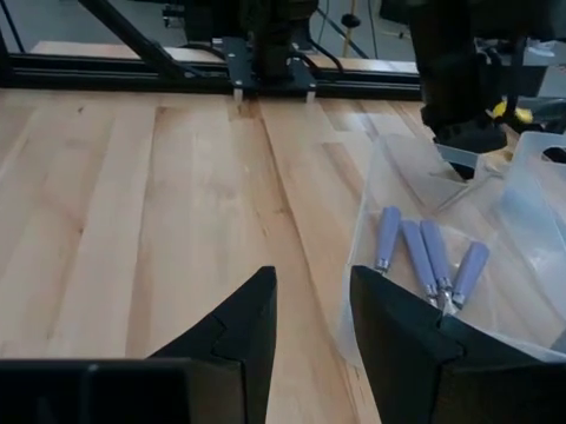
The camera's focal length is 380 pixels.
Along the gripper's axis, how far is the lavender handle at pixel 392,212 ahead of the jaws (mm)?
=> 253 mm or so.
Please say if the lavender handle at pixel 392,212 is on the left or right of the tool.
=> Pretty sure it's right.
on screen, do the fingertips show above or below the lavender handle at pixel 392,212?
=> In the image, the fingertips are below the lavender handle at pixel 392,212.
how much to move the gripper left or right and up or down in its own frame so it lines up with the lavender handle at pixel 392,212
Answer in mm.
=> Move 95 mm right and 74 mm down.
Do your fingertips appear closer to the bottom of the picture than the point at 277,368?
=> No.
